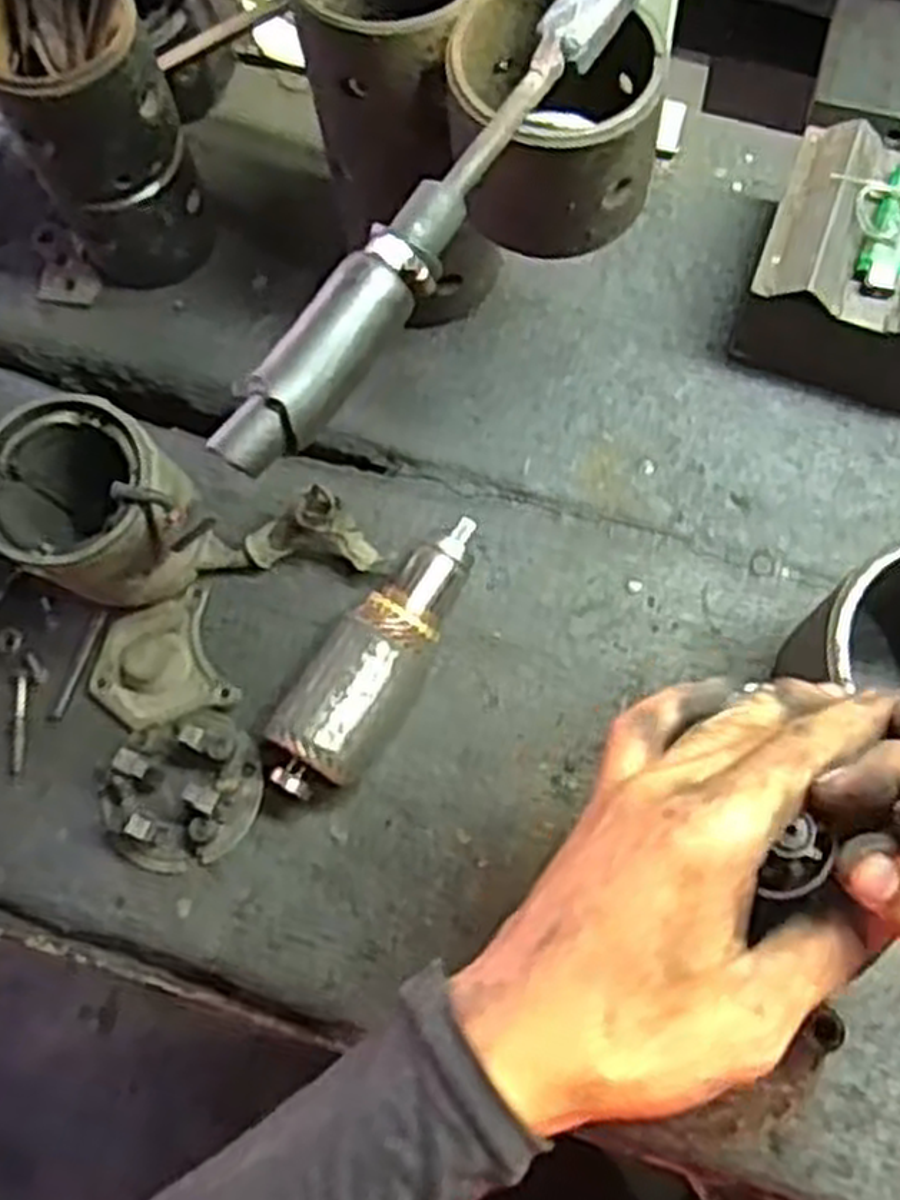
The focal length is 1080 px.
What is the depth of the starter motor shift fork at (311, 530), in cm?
57.9
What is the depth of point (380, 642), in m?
0.534
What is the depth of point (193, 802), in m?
0.529
